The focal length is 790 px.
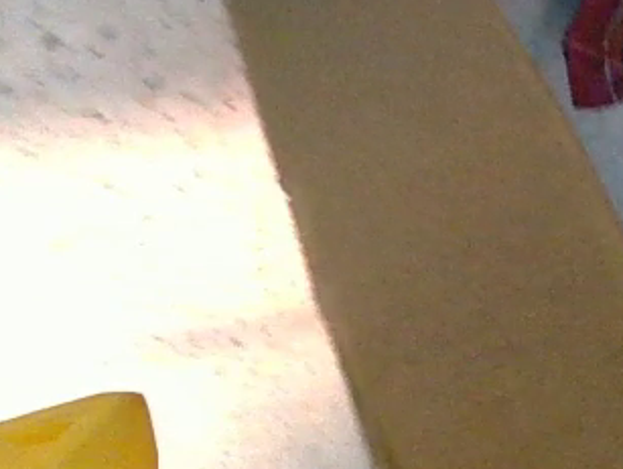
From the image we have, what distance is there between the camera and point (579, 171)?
128mm

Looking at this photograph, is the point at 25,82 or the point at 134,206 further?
the point at 134,206

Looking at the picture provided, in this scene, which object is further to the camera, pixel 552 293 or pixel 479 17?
pixel 479 17

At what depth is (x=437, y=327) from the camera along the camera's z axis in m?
0.129

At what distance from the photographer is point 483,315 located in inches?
4.98

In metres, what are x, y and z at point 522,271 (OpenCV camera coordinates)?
(0.034, 0.006, 0.126)

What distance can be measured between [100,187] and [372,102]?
97mm

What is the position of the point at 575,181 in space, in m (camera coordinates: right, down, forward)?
(0.044, -0.009, 0.128)

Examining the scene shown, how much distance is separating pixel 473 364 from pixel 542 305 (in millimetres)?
14

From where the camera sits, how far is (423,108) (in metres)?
0.144

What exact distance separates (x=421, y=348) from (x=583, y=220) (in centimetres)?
3.4

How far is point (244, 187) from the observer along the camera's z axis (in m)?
0.240

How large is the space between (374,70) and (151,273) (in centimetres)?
13.4

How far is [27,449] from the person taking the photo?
8.1cm

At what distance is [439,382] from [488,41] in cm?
6.3

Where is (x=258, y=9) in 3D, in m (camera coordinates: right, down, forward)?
(-0.011, -0.049, 0.168)

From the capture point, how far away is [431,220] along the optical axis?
5.35 inches

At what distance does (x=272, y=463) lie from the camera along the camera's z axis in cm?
47.5

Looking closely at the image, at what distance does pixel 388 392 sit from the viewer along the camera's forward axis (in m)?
0.129

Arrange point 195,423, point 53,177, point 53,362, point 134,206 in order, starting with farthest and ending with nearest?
1. point 195,423
2. point 53,362
3. point 134,206
4. point 53,177

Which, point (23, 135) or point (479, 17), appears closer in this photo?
point (479, 17)

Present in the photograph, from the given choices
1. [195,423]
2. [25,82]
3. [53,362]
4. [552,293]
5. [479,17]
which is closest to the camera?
[552,293]
